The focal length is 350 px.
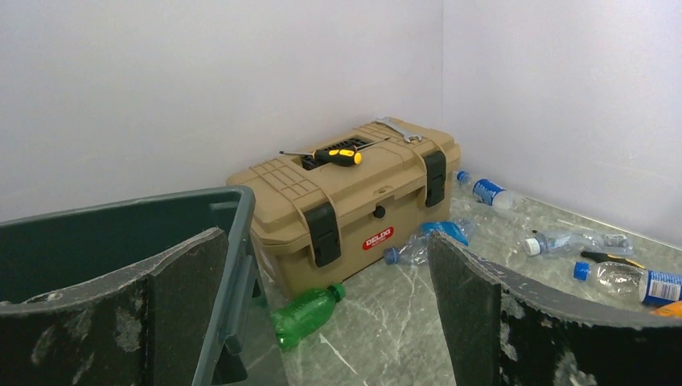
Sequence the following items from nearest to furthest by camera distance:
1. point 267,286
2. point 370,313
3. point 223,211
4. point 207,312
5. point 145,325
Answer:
point 145,325, point 207,312, point 223,211, point 370,313, point 267,286

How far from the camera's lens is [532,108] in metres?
0.800

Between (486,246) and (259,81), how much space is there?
56.4cm

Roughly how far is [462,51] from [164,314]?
3.134 ft

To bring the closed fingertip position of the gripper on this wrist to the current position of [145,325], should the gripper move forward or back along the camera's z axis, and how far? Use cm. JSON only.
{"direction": "back", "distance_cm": 6.1}

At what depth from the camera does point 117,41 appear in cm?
52.4

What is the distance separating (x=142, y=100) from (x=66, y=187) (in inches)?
7.24

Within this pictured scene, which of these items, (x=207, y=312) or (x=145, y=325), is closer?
(x=145, y=325)

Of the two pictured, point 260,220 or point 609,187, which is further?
point 609,187

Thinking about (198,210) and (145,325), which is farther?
(198,210)

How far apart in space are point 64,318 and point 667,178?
2.941ft

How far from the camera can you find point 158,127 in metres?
0.597

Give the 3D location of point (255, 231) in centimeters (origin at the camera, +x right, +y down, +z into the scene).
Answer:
(-13.3, 5.6, 54.6)

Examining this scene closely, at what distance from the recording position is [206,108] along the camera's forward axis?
24.86 inches

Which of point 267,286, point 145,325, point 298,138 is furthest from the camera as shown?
point 298,138

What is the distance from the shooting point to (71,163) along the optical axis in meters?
0.541

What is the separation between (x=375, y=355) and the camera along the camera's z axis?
542 mm

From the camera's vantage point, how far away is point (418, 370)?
51.0 cm

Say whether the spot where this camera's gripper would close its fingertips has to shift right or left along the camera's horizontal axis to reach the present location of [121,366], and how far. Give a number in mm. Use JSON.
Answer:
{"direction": "left", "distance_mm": 44}

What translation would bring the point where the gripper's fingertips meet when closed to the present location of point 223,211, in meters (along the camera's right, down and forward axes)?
(-0.108, -0.001, 0.190)

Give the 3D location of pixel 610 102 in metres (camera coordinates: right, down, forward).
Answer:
(0.532, -0.183, 0.676)

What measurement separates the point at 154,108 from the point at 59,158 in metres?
0.158

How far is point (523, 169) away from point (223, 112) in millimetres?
730

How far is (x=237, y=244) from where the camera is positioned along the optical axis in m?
0.258

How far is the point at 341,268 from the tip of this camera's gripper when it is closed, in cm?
52.4

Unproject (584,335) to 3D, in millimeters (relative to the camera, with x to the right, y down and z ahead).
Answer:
(39, 22, 54)

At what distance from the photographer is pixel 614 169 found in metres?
0.718
